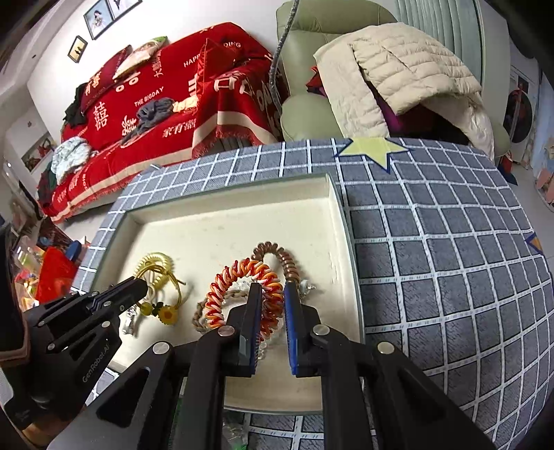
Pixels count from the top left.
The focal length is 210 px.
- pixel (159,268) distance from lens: 207 millimeters
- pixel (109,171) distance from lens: 1021 millimeters
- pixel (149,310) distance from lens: 167 millimeters
